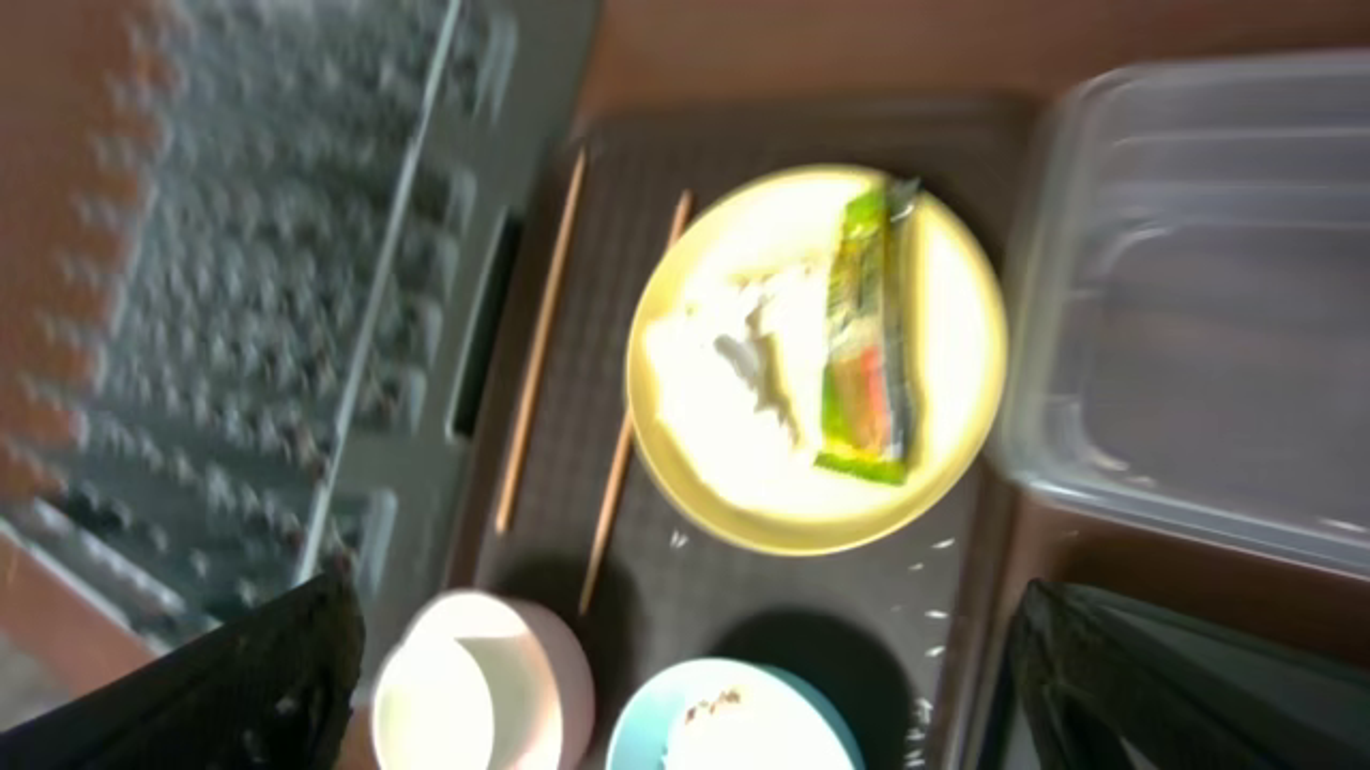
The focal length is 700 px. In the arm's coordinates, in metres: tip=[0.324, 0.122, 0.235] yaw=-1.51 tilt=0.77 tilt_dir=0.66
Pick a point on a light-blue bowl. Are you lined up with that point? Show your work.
Light-blue bowl: at (692, 683)
Spot straight below the gripper: (944, 553)
Error right in the picture ≈ -0.112 m
Error up in the picture ≈ -0.062 m
Picture right, in the arm's axes = (cos(yaw), sin(yaw)) = (cos(-1.51), sin(-1.51)) = (0.061, -0.998)
Picture up, in the arm's axes = (-sin(yaw), cos(yaw)) = (0.998, 0.061)
Move = error right × picture right + error up × picture up = -0.112 × (0.061, -0.998) + (-0.062) × (0.998, 0.061) = (-0.069, 0.108) m
Goal = tip + move = (0.324, 0.122) + (-0.069, 0.108) = (0.255, 0.230) m
Length of the move = √((-0.069)² + 0.108²) = 0.128 m
Lined up (within 0.02 m)? 0.128 ≥ 0.02, so no
